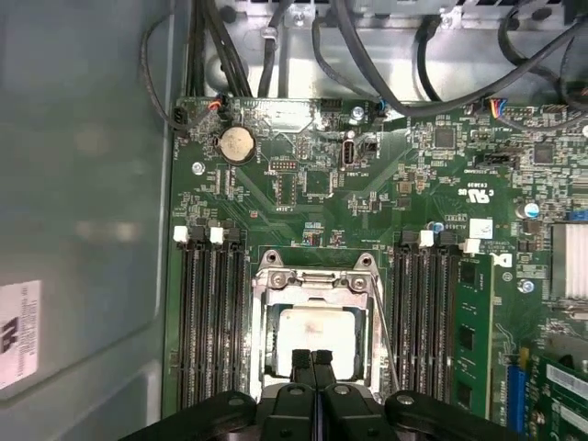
Estimate the camera's range to the grey metal cpu cover near (x=317, y=283). Answer in millimetres. Leave out the unit.
Answer:
209
how far away is the pale square cpu near (x=317, y=333) from the camera in this shot
Answer in millimetres. Leave out the unit.
Answer:
206
Distance from camera to the spot at pixel (x=407, y=260): does it exceed 86 mm? True or false?
Answer:
true
need distance the pale square cpu near (x=317, y=333) to the spot at pixel (x=388, y=49)
Answer in millimetres. Leave out the unit.
Answer:
182
Check: the spot at pixel (x=388, y=49) nearer than 600 mm to camera? True or false?
Answer:
true
depth of the spot at pixel (x=380, y=320)
Answer in millimetres. Leave out the unit.
Answer:
211
Please tell me the depth of the spot at pixel (x=473, y=234) as seen from the camera. Answer in millimetres. Leave out the unit.
Answer:
212
Estimate the camera's range to the spot at pixel (x=371, y=236). Answer in millimetres. Leave out the unit.
Answer:
215
